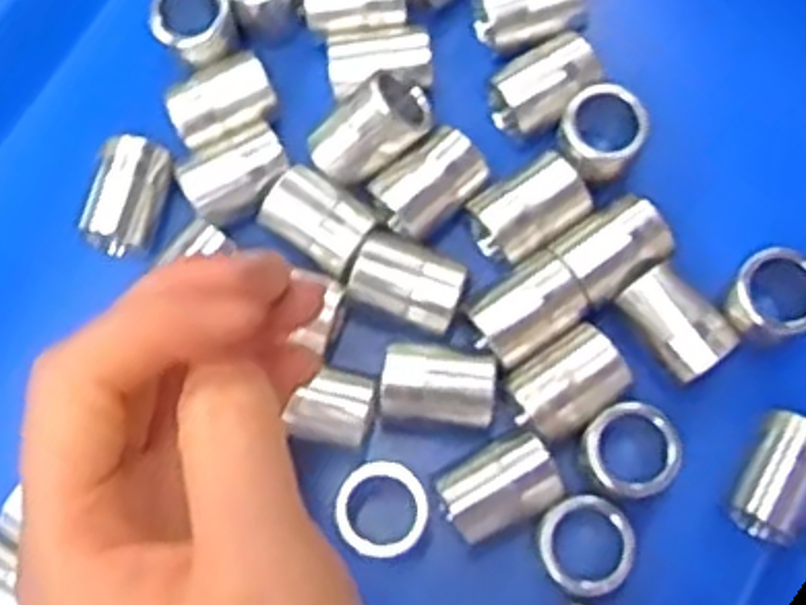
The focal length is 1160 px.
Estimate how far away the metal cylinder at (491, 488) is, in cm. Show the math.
Edges: (444, 513), (555, 460)
Actual size ≈ 3.3 cm
Apparent size = √((555 − 444)² + (513 − 460)²) = 123 px
Distance = focal length × actual size ÷ apparent size = 1160 × 3.3 ÷ 123 = 31.1 cm
